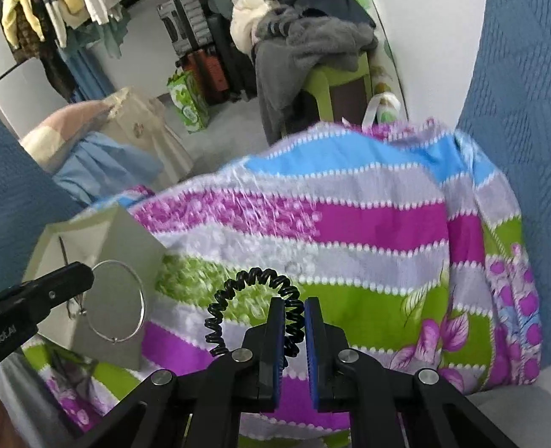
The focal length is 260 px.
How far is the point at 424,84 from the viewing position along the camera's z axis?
51.9cm

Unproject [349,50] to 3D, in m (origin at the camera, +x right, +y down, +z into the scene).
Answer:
(0.172, -0.430, 0.518)

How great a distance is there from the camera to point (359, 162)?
343mm

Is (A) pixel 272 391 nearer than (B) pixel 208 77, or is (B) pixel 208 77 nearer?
(A) pixel 272 391

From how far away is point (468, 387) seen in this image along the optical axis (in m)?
0.154

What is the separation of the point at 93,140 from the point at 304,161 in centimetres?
55.4

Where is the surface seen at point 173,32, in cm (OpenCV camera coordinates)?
(-63.3, -116.9, 117.5)

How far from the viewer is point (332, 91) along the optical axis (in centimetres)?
63.1

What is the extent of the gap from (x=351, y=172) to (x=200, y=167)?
3.366ft

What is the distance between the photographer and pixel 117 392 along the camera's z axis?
0.777 feet

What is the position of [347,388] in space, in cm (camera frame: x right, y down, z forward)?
(2.1, 4.9, 6.5)

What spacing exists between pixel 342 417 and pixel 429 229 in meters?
0.220

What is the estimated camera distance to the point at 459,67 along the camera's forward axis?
1.096 ft

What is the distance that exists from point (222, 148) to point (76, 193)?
35.57 inches

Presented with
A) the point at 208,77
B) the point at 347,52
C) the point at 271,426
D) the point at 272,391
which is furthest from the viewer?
the point at 208,77

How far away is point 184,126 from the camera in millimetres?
1431

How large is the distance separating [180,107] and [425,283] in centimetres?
149.8

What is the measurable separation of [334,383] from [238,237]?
0.276m

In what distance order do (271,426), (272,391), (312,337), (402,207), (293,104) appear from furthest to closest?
(293,104) → (402,207) → (271,426) → (312,337) → (272,391)

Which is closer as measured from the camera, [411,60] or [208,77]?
[411,60]

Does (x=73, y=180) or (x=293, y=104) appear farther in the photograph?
(x=293, y=104)

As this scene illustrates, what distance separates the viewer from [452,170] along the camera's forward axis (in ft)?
0.922

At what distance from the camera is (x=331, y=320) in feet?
0.790
